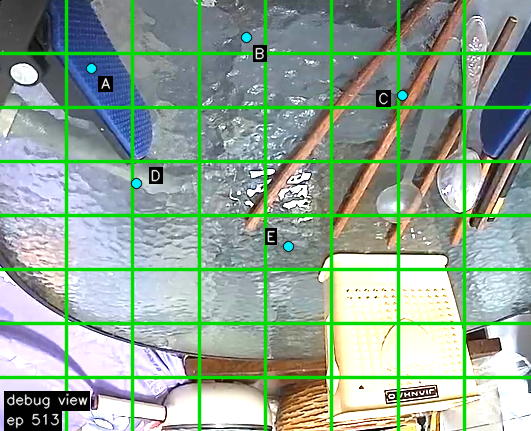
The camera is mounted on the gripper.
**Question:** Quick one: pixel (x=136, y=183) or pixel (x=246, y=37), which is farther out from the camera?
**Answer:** Pixel (x=136, y=183)

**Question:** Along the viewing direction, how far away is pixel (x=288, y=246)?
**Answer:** 38 cm

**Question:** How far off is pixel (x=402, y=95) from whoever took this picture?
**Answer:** 23 cm

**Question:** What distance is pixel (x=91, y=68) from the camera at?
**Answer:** 8 cm

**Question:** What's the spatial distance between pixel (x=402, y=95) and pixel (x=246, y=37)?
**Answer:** 10 cm

